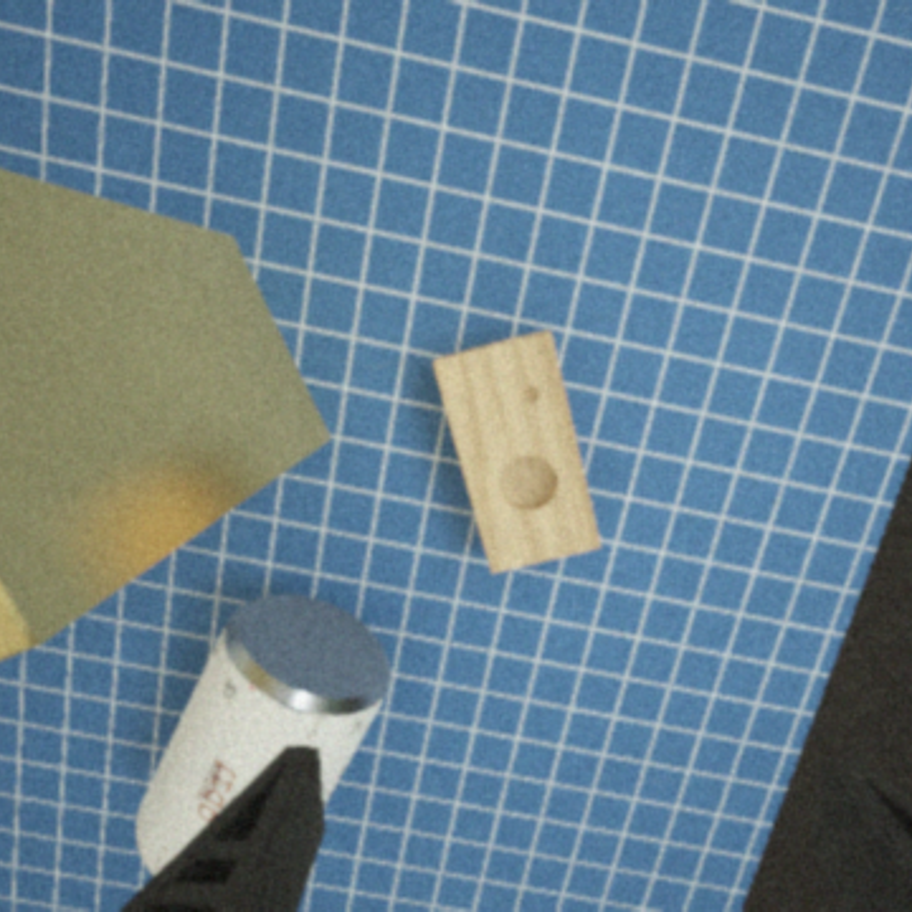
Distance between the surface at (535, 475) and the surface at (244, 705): 15 cm
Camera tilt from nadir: 14°
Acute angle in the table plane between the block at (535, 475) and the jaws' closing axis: 75°
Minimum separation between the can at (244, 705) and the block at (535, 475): 6 cm
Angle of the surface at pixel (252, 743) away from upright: 85°
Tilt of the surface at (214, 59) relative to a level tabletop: 0°
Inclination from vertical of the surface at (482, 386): 90°
